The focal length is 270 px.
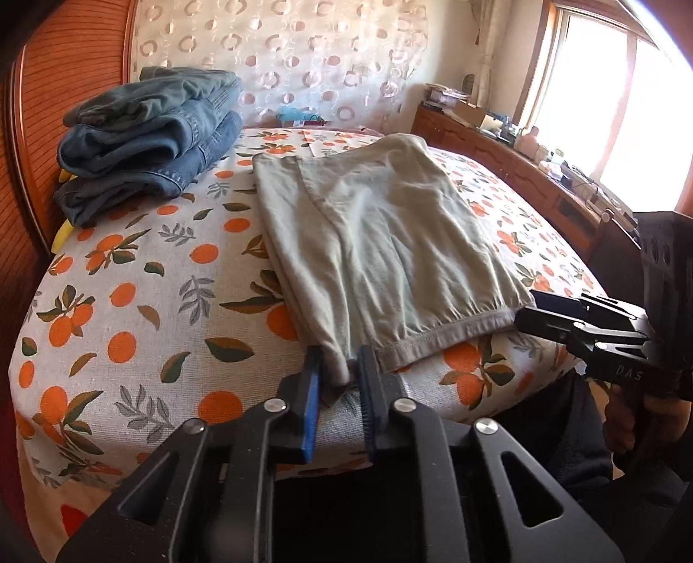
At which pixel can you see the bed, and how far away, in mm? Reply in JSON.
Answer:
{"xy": [131, 303], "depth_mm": 128}

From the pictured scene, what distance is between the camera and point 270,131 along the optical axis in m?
0.383

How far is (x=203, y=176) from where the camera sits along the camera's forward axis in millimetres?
244

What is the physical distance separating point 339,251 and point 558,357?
195mm

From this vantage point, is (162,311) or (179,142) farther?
(179,142)

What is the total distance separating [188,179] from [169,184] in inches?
1.08

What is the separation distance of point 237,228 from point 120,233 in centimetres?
11.1

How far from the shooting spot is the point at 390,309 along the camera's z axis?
0.482 ft

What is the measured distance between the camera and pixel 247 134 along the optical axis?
0.363 metres

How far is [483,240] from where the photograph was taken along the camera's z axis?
0.197 m

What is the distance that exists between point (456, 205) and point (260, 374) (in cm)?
20.8

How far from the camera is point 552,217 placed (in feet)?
3.429

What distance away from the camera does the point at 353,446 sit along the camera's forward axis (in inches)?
4.25

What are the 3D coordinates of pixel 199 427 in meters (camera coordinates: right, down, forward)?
(-0.042, 0.041, 0.064)

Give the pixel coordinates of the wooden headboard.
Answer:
(51,108)

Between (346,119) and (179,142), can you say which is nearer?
(179,142)

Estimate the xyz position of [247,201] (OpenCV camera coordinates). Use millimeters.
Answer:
(-82, -79, 219)

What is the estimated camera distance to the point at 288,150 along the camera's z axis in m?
0.323

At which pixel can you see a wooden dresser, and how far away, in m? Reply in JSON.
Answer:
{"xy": [519, 164], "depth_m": 1.172}

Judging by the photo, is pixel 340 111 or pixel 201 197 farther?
pixel 340 111
